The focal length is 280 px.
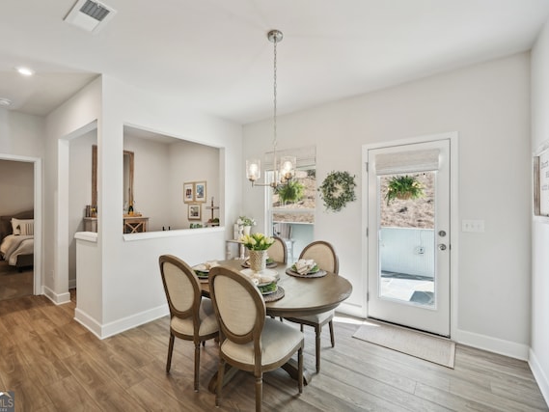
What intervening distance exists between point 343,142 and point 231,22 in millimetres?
2003

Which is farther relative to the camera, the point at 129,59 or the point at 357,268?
the point at 357,268

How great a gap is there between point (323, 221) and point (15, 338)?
3.61m

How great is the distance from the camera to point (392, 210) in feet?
10.7

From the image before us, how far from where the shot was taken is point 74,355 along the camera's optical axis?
2426mm

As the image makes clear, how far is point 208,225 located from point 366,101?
115 inches

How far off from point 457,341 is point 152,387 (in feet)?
9.27

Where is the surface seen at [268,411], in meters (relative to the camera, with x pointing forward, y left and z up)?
(1.82, 0.04, -1.35)

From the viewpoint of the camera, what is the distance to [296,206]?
402cm

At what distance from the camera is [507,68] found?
262cm

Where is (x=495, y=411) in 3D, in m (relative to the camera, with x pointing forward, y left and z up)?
(1.91, -1.46, -1.36)

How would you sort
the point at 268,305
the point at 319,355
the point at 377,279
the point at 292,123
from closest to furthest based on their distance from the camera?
the point at 268,305 → the point at 319,355 → the point at 377,279 → the point at 292,123

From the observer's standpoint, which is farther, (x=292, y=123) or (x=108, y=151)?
(x=292, y=123)

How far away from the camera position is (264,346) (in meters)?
1.76

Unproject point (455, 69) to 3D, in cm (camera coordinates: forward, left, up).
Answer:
(284, -179, 135)

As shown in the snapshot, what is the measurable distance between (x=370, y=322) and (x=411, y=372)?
0.97m

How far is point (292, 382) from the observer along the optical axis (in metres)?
2.13

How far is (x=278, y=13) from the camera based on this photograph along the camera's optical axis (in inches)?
78.2

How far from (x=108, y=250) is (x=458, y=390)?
3313mm

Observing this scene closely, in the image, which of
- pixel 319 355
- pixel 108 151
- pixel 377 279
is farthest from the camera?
pixel 377 279

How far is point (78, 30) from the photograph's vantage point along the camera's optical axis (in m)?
2.09

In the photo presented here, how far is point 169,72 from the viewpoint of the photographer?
2.80 meters
